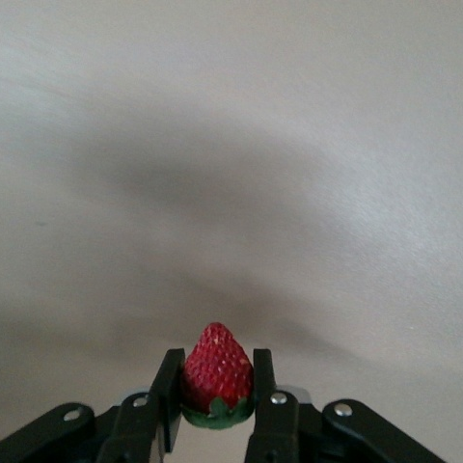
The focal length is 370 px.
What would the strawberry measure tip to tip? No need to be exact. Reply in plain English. Roughly 4 centimetres at its longest.
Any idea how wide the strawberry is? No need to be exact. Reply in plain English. About 3 centimetres.
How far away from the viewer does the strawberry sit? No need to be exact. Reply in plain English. It's about 13 centimetres away.
